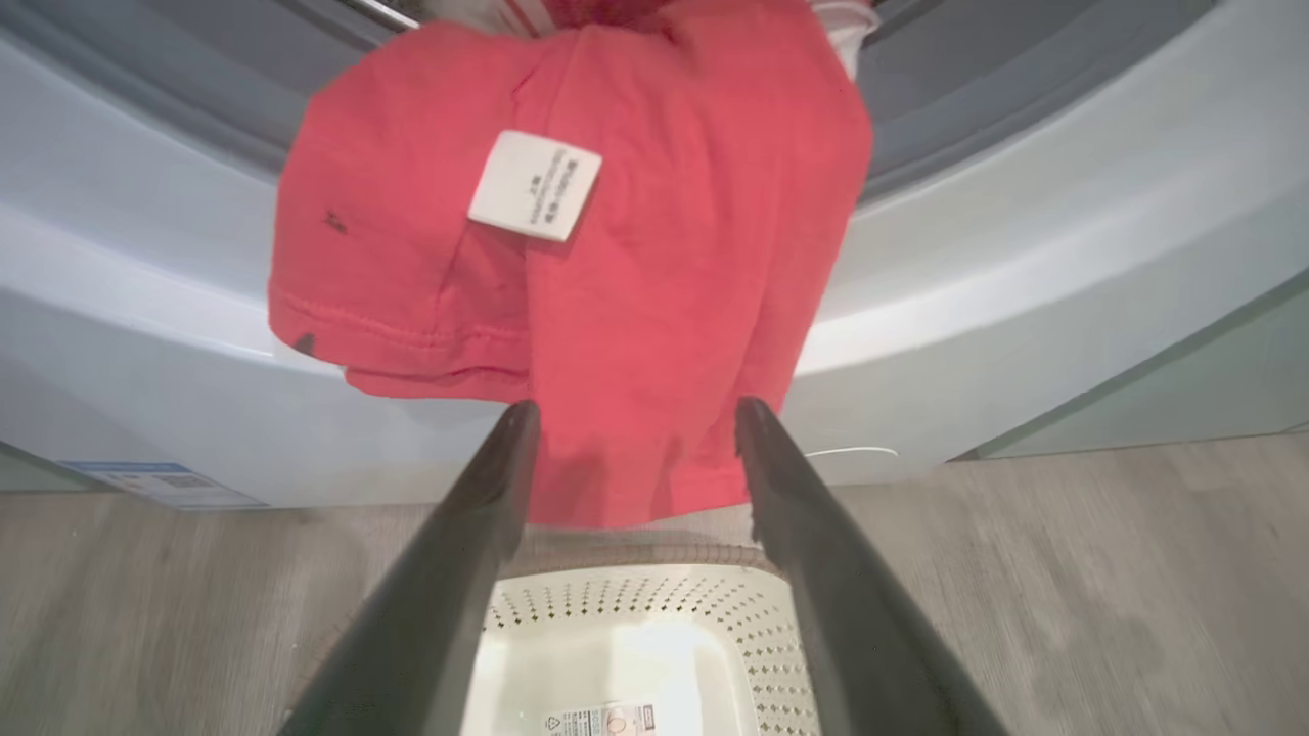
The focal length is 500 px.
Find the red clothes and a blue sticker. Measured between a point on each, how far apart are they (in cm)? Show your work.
Red clothes: at (614, 256), depth ≈ 14.8 cm
Blue sticker: at (165, 481), depth ≈ 32.0 cm
Offset in the image plane ≈ 33.3 cm
Depth offset = 32.0 - 14.8 = 17.2 cm
Total distance = √(offset in the image plane² + depth offset²) = √(33.3² + 17.2²) = 37.5 cm
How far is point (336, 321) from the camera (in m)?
0.151
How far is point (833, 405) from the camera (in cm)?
27.9
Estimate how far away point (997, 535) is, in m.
0.486
